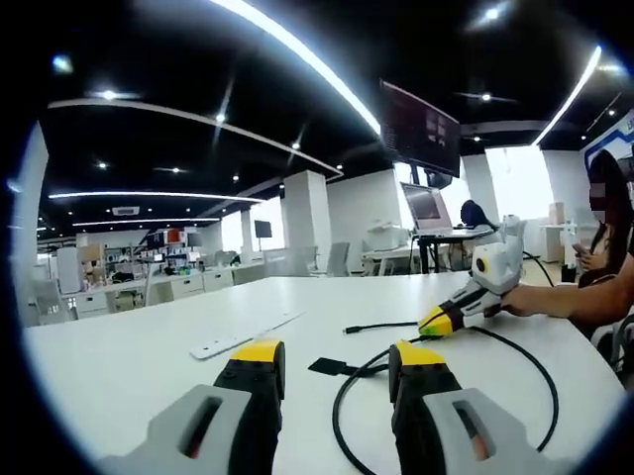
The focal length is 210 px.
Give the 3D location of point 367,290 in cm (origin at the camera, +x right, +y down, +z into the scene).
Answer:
(10.6, 14.9, 65.9)

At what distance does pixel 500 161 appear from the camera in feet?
10.701

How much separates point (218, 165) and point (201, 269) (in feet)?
8.705

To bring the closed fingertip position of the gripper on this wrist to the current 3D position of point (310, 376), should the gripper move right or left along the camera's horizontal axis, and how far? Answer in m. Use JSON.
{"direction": "left", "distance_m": 0.028}

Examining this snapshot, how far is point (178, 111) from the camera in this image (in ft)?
5.106

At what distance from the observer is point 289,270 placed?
223.3 centimetres

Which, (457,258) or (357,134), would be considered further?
(357,134)

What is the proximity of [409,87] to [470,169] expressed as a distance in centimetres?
269.1

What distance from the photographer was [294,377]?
22.9 cm

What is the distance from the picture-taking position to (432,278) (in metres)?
0.671

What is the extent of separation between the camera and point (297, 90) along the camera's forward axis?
6.963 ft

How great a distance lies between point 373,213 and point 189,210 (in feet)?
18.290

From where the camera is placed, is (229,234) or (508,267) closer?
(508,267)

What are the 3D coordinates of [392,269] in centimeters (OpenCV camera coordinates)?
(69.9, 30.1, 241.9)

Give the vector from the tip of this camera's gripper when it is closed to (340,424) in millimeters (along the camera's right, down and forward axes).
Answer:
(8, 117, 17)

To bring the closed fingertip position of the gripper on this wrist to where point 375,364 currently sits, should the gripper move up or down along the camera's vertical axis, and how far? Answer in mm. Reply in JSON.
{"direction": "down", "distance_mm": 109}

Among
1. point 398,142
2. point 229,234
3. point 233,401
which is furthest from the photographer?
point 229,234

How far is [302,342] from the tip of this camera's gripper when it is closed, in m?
0.248

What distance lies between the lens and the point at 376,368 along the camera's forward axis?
8.64 inches

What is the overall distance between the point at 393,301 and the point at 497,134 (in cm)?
456.0

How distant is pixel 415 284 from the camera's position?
62.7cm

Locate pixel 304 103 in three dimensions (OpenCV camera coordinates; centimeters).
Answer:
(-41.0, -195.2, 239.7)

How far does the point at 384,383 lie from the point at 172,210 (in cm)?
713.8

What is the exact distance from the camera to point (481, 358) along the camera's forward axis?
0.186 metres

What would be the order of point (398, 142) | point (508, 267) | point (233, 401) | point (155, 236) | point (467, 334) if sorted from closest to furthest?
point (233, 401) < point (508, 267) < point (467, 334) < point (398, 142) < point (155, 236)

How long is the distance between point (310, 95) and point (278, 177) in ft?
8.974
